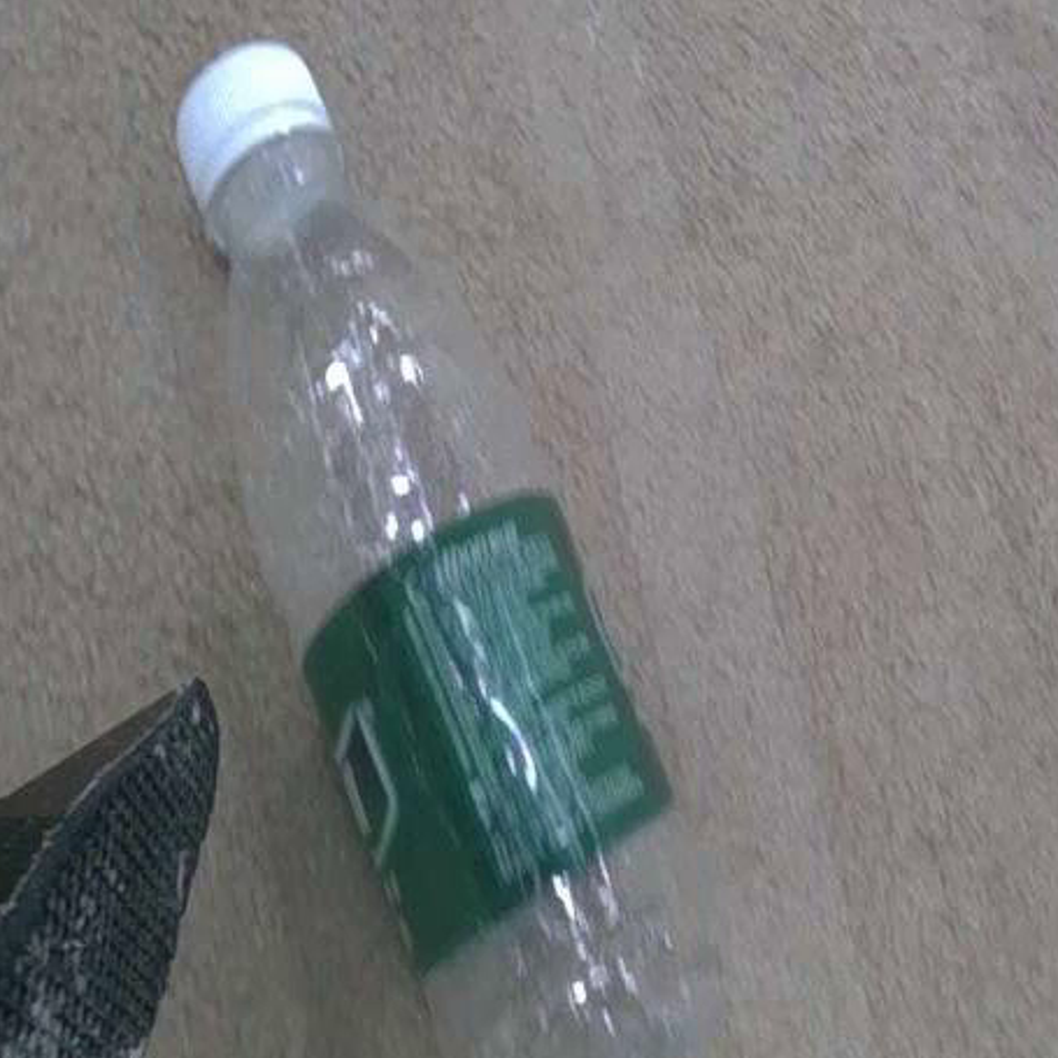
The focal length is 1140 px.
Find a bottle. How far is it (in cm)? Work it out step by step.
Position in the image: (505, 784)
Opposite edges: (295, 634), (566, 530)
Apparent size = √((566 − 295)² + (634 − 530)²) = 290 px
Physical size ≈ 5.5 cm
Depth = focal length × physical size ÷ apparent size = 1140 × 5.5 ÷ 290 = 21.6 cm
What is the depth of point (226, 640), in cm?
23.1
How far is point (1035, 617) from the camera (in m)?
0.386
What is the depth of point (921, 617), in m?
0.352
